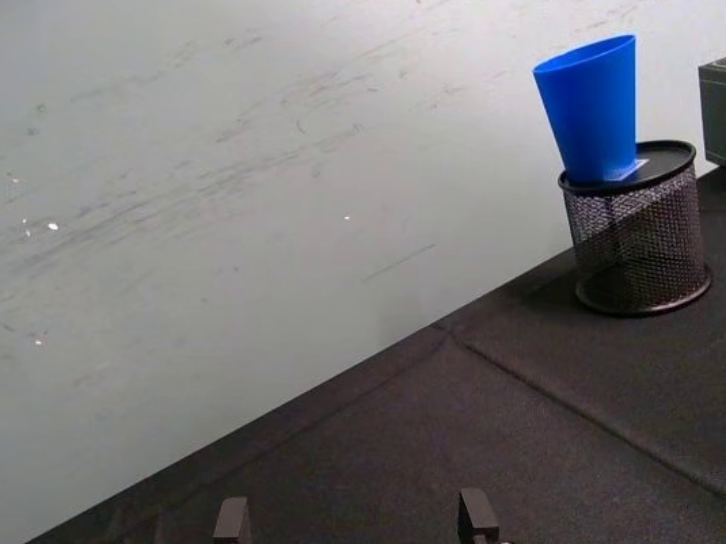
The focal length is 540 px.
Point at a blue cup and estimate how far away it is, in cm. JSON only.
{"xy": [585, 84], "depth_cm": 33.4}
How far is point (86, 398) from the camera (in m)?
0.68
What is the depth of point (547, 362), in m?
0.37
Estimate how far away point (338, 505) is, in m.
0.33
